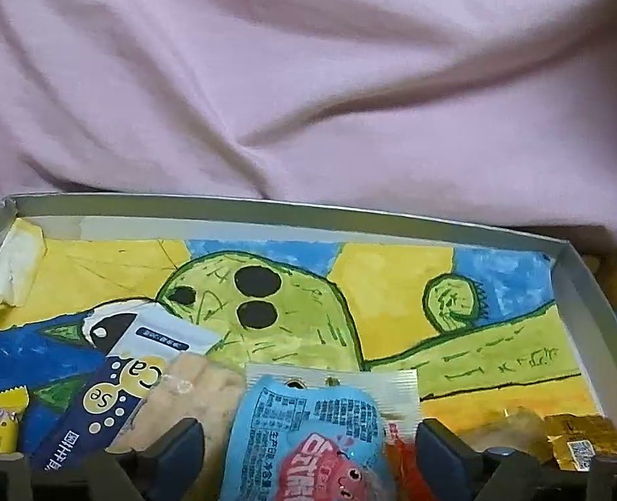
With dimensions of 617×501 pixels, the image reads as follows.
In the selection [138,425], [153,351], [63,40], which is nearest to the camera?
[138,425]

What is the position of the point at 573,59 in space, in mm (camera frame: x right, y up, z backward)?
(176, 135, -284)

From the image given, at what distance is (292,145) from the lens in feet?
0.880

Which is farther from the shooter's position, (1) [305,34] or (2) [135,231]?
(2) [135,231]

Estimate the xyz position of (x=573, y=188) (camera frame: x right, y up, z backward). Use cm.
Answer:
(16.6, 4.3, -28.0)

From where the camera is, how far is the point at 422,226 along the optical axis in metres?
0.281

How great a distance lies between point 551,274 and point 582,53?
15.6cm

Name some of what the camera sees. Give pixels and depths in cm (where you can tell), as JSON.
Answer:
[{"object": "pale clear-wrapped biscuit pack", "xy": [199, 383]}, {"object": "tray floor", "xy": [404, 284], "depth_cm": 27.2}, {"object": "orange-red wrapper", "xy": [411, 469]}, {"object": "shallow grey tray", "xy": [608, 320], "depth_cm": 23.3}, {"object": "light-blue snack packet", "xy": [305, 476], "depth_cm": 14.6}]

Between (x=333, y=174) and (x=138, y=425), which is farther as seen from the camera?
(x=333, y=174)

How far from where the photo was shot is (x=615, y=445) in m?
0.163

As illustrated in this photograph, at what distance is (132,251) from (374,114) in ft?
0.516

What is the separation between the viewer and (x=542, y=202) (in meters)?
0.277

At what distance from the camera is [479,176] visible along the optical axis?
27.7 centimetres

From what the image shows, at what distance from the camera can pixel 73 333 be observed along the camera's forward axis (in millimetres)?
227

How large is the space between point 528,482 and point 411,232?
20.9 centimetres

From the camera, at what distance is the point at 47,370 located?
0.682ft

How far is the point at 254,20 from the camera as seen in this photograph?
0.248 meters

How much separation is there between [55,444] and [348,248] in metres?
0.185
